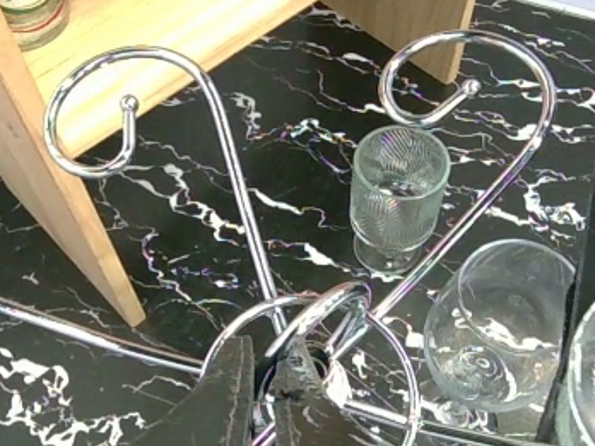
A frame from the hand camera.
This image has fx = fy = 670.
Q1. Which is closer to where the photo was taken from, the surface at (149, 393) or the surface at (88, 228)?
A1. surface at (88, 228)

Q2. the depth at the surface at (566, 52), in cm? Number only.
A2. 70.2

Q3. In this image, is the surface at (217, 422) over 6.3 cm away from the camera? Answer yes or no.
A3. Yes

